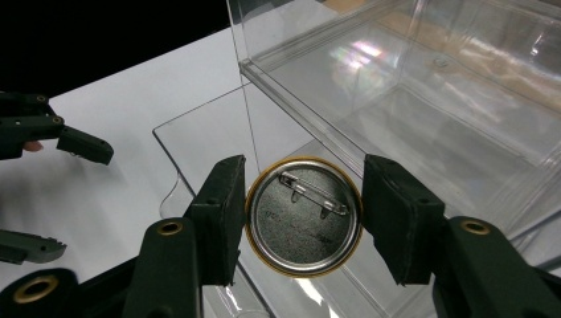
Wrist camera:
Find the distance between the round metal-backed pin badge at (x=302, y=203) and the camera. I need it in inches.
3.7
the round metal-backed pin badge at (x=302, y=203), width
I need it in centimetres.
3.6
